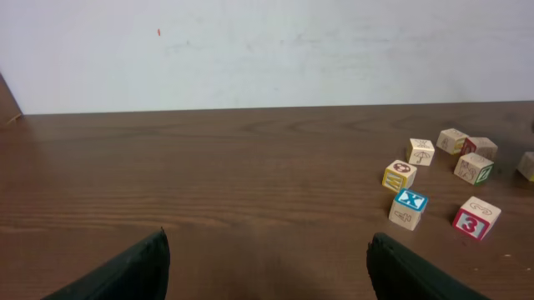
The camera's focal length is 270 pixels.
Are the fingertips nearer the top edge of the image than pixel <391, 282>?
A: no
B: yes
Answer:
B
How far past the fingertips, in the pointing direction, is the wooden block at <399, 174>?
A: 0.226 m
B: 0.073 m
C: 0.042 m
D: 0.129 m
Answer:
A
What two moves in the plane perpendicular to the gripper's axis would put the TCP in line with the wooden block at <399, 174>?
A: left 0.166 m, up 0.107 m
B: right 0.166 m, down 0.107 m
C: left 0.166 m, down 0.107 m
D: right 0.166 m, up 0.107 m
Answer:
B
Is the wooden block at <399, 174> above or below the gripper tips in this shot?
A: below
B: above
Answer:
B
